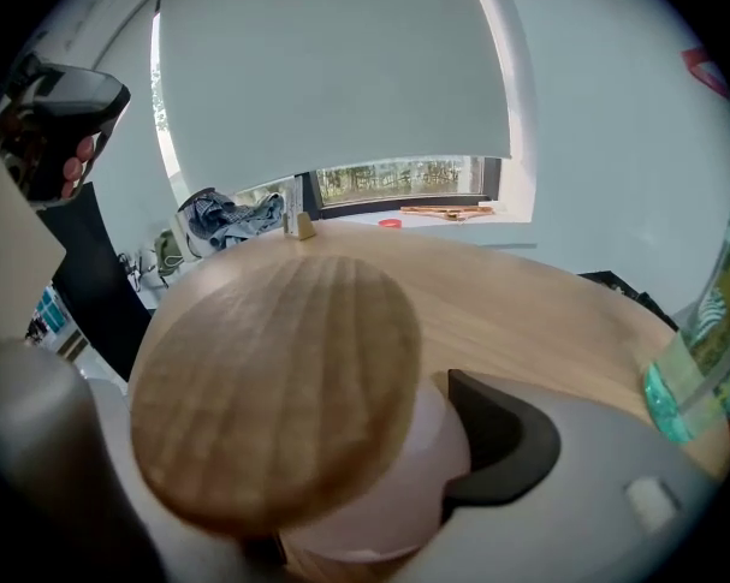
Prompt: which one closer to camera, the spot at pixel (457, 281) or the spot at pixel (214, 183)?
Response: The spot at pixel (457, 281).

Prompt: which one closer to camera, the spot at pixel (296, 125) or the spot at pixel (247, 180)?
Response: The spot at pixel (296, 125).

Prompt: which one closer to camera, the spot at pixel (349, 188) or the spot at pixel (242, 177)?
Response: The spot at pixel (242, 177).

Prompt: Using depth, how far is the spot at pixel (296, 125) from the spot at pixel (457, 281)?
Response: About 84.0 cm.

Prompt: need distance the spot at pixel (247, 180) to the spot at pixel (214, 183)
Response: About 22.8 cm.

